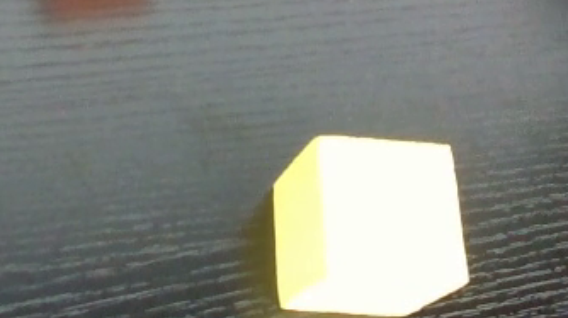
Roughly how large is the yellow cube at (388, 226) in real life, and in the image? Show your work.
Physical size: about 5.0 cm
Opposite edges: (274, 226), (461, 226)
Apparent size = 461 - 274 = 187 px
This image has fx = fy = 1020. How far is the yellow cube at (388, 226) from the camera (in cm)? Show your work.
Distance from the camera = focal length * physical size / apparent size = 1020 * 5.0 / 187 = 27.3 cm
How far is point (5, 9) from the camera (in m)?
0.30
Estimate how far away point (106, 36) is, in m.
0.30
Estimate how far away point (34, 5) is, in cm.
30.1
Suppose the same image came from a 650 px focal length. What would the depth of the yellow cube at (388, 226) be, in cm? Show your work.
Distance from the camera = focal length * physical size / apparent size = 650 * 5.0 / 187 = 17.4 cm
